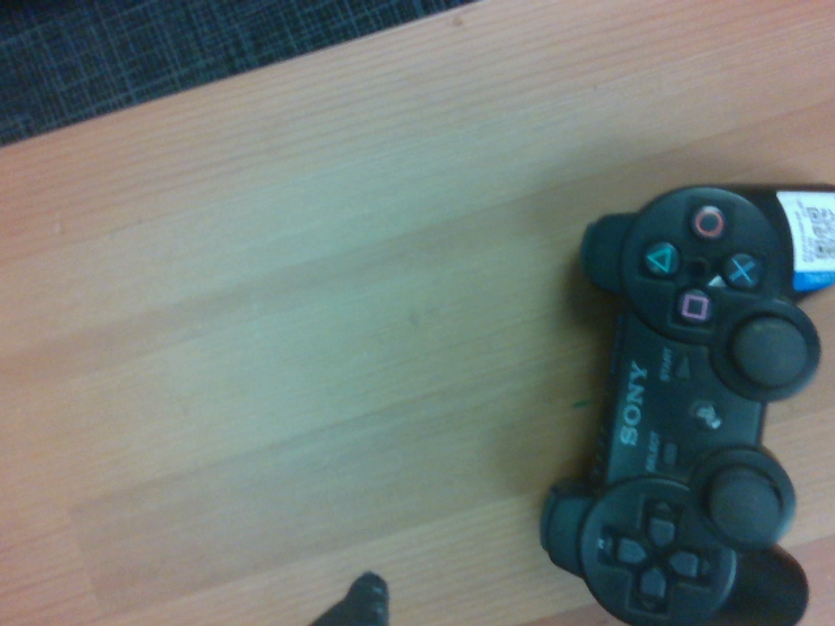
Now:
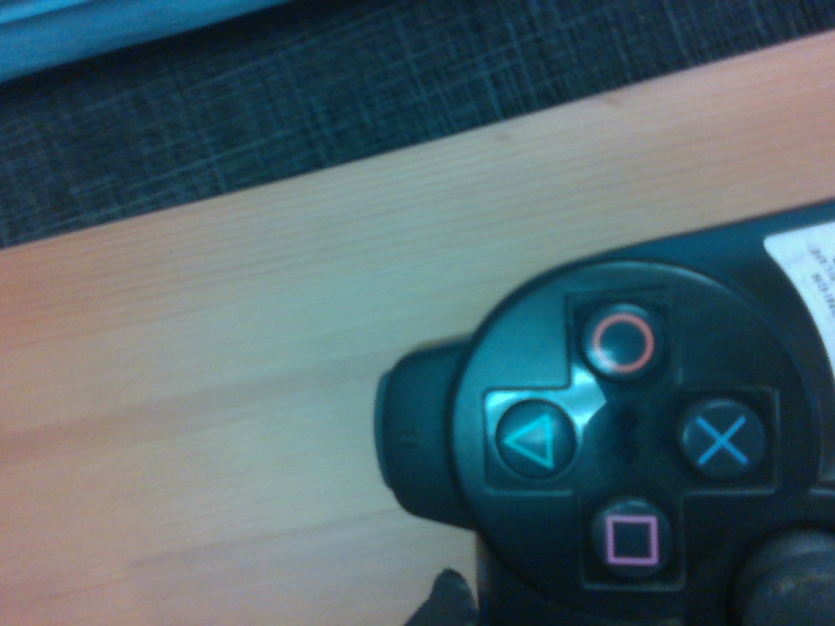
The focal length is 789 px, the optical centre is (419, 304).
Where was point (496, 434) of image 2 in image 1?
moved
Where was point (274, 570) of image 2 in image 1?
[225, 498]
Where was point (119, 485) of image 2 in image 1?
[49, 431]
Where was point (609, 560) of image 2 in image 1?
moved
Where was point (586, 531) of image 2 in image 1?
moved
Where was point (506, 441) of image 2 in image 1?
moved
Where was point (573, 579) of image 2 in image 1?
moved
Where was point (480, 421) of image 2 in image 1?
moved
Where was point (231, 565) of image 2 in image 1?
[179, 498]
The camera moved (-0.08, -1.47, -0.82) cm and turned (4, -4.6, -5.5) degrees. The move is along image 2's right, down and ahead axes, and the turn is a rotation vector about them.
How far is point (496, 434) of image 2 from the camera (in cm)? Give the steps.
In image 1: it moved, so can't triangulate
Depth by eye ~ 12.4 cm
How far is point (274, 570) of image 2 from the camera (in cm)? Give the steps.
In image 1: (225, 498)
Lens distortion: small
With the camera's turn undone = (225, 498) rotated by (-4, 4.6, 5.5) degrees = (268, 537)
Disparity in y = 537 - 570 = -33 px
Pixels from centre = 537 - 304 = 233 px
Depth = (focal length * move down - pixels from centre * move ahead) / disparity = (789 * (-1.47) - 233 * (-0.82)) / (-33) = (-1159.83 - (-191.06)) / (-33) = -968.77 / (-33) = 29.4 cm
